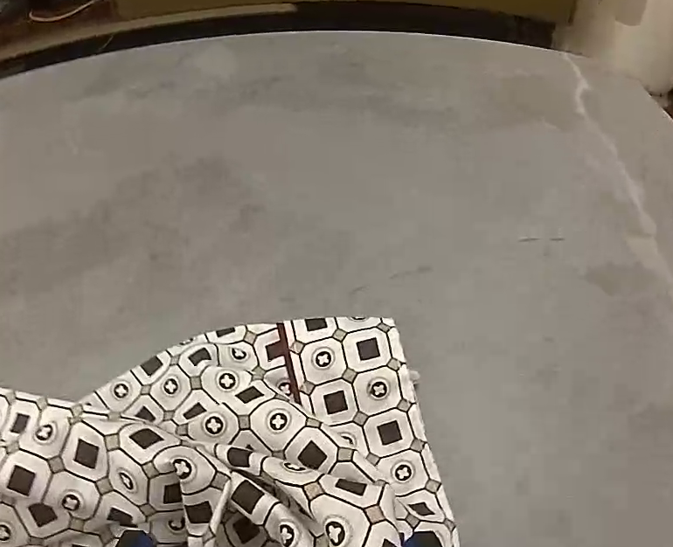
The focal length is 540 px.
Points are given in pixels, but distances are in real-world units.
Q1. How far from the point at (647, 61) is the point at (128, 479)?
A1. They're about 156.1 cm apart.

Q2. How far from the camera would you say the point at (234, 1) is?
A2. I'd estimate 116.4 cm.

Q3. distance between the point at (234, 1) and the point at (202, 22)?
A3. approx 9.5 cm

